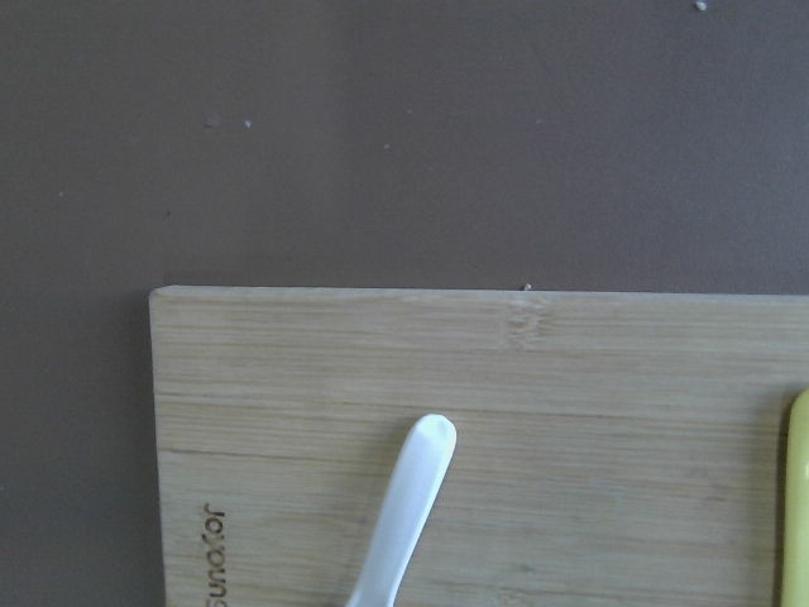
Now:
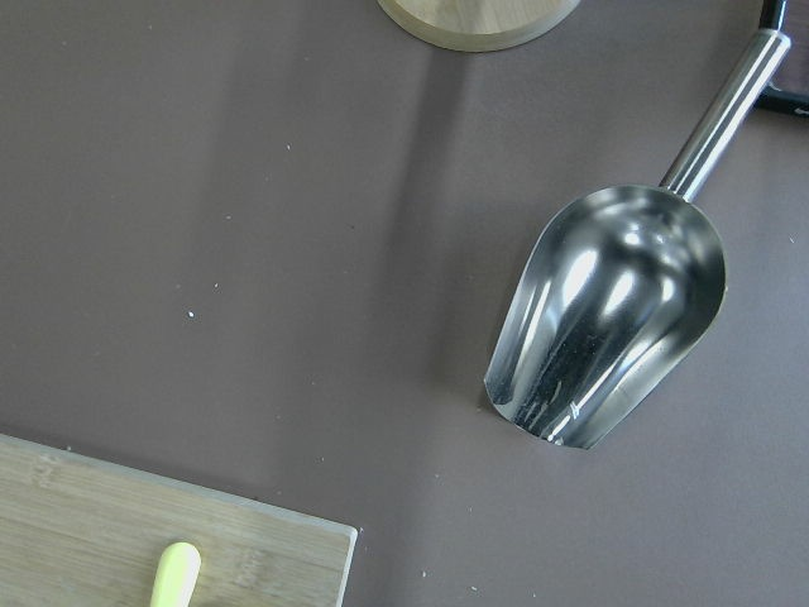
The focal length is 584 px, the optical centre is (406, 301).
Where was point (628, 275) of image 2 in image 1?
out of view
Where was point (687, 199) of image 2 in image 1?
out of view
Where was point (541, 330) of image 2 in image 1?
out of view
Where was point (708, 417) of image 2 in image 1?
out of view
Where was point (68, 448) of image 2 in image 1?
[532, 288]
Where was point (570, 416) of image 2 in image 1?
out of view
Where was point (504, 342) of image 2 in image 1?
out of view
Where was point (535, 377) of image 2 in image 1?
out of view
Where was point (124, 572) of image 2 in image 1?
[710, 452]
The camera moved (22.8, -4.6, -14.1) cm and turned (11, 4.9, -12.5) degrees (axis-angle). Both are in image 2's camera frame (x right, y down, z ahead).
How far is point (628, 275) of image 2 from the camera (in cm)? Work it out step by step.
Match in image 1: out of view, so can't triangulate
Depth: about 31.5 cm
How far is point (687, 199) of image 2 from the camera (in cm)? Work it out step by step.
Match in image 1: out of view, so can't triangulate
Depth: about 29.3 cm
